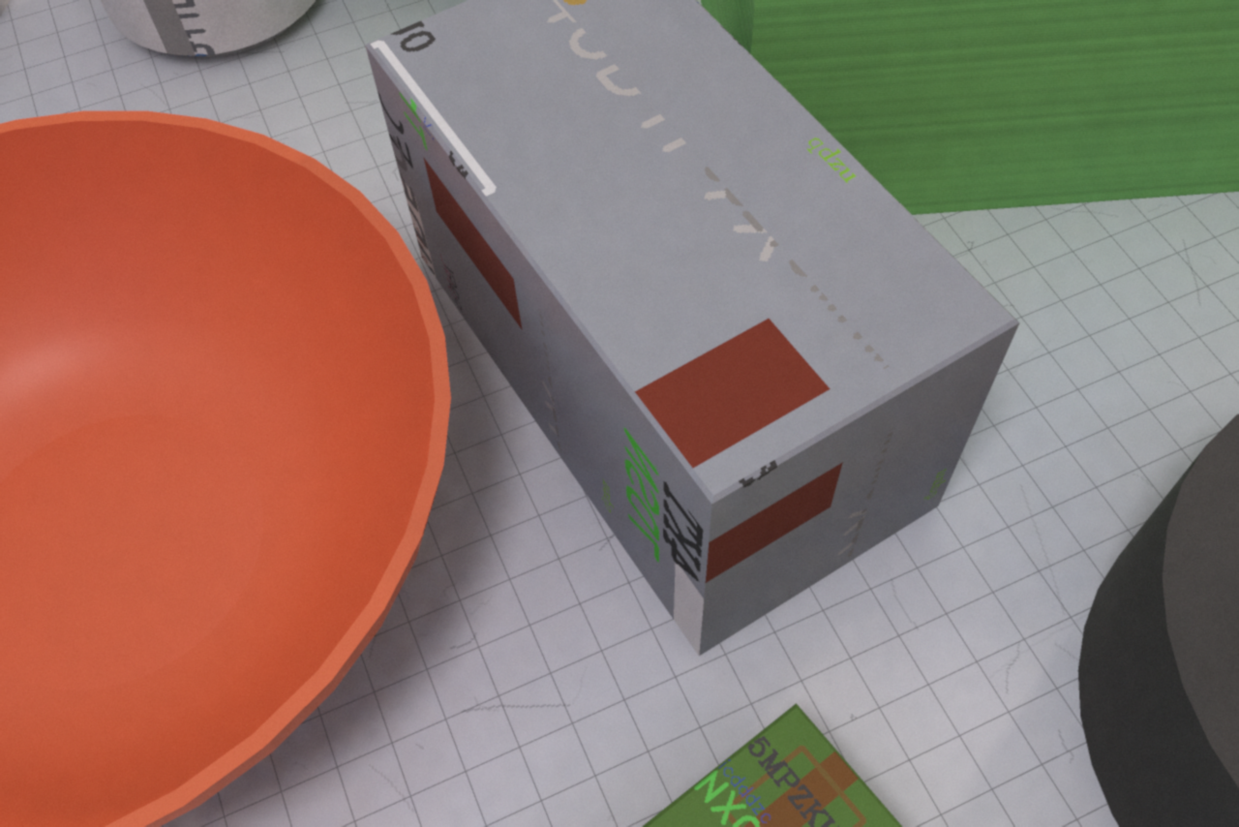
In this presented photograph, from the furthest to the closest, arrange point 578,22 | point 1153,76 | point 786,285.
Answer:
point 1153,76 > point 578,22 > point 786,285

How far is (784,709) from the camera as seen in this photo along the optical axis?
243mm

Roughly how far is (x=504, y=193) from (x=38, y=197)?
0.121 metres

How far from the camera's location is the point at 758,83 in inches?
9.28

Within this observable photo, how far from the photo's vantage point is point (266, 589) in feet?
0.835

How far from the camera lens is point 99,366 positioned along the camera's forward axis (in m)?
0.283

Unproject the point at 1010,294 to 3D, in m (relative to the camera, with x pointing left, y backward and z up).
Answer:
(-0.097, -0.295, 0.029)

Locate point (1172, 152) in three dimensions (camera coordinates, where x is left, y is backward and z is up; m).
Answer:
(-0.137, -0.296, 0.065)

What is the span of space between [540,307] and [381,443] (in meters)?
0.053

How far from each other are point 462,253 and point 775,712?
11.8 centimetres

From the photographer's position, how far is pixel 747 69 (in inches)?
9.37

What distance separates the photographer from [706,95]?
0.769ft

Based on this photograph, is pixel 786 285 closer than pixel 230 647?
Yes

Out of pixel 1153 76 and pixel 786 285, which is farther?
pixel 1153 76

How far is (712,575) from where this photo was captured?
0.215 metres

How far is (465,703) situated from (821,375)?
10.4 cm

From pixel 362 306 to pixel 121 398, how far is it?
0.225 ft

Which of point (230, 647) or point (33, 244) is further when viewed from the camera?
point (33, 244)

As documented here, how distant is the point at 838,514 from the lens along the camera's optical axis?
0.229m

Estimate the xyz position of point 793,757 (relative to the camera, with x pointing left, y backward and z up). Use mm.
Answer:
(-31, -211, -61)

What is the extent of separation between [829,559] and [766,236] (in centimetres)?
7.2

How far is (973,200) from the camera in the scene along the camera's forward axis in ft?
1.005

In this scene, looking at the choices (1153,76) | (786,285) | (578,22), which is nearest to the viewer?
(786,285)
